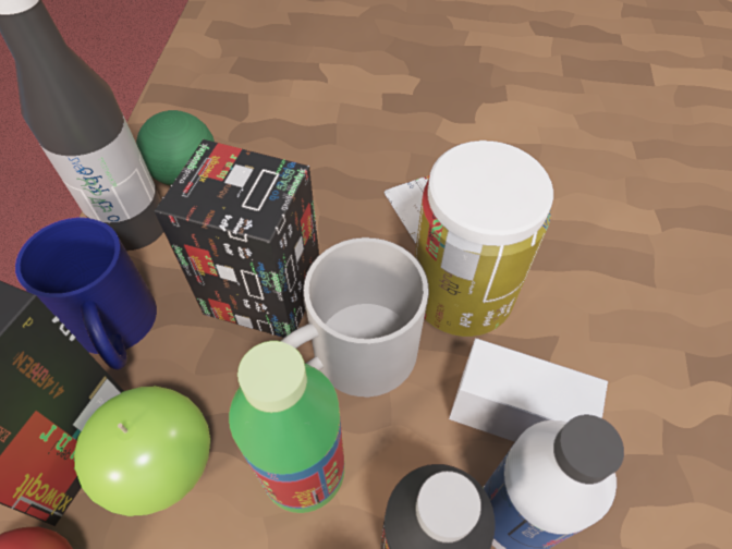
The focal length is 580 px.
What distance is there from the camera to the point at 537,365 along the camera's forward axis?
1.293 ft

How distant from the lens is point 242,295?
0.432 meters

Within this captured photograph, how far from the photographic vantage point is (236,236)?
36.6cm

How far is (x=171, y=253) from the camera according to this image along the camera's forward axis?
518 mm

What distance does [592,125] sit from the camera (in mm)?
611

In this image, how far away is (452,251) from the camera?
0.380m

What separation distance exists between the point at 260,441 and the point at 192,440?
100mm

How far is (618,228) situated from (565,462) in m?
0.334

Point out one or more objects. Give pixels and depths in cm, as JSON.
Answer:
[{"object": "bottle", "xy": [554, 482], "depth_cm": 28.1}, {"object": "mug", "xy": [76, 266], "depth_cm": 46.3}, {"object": "ball", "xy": [170, 143], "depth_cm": 50.6}, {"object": "box", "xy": [521, 392], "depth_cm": 38.3}]

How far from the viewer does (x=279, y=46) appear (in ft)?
2.219

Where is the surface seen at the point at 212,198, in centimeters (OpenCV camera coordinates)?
(-9.7, -4.8, 37.7)

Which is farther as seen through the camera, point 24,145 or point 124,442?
point 24,145

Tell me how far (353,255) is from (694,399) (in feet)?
0.955

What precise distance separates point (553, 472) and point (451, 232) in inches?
6.33

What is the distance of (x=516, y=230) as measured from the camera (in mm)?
358

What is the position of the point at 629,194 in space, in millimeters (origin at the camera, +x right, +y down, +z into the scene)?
(260, -79, 558)

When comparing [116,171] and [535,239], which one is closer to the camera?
[535,239]
